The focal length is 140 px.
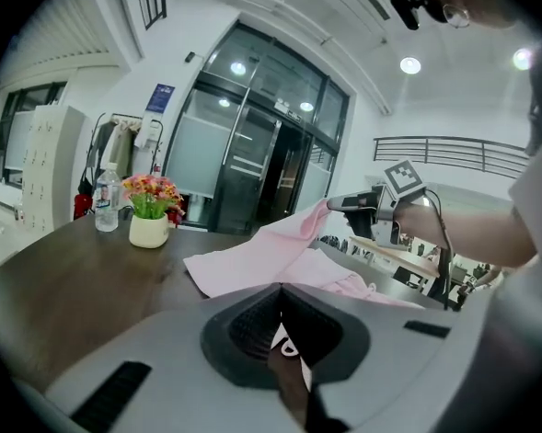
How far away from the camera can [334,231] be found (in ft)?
11.551

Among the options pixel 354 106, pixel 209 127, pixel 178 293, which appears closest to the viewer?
pixel 178 293

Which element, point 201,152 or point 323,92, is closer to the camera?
point 201,152

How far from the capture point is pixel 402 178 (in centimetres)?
17.3

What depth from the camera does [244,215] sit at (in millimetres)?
2675

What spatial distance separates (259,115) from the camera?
224.1cm

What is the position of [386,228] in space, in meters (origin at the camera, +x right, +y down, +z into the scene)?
(0.200, 0.022, 0.200)

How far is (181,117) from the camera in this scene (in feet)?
5.782

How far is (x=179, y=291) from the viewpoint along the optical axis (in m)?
0.216

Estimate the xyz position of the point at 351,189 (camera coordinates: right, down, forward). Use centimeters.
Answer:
(215.6, -72.2, 339.7)

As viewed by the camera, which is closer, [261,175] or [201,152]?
[201,152]

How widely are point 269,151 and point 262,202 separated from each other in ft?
3.773

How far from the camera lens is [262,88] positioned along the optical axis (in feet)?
7.097

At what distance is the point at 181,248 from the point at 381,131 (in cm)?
538.4

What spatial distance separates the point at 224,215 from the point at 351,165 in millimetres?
3278

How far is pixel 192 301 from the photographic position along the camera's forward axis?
20.5 centimetres

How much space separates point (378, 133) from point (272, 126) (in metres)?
3.557

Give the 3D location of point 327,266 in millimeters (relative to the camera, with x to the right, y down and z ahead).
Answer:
(205, 184, 476)

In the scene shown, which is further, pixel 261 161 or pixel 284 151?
pixel 284 151

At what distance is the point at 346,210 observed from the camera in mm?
264

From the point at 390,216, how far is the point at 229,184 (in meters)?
2.455

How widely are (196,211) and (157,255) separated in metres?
2.301

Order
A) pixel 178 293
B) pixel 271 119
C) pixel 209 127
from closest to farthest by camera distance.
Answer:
pixel 178 293 → pixel 209 127 → pixel 271 119
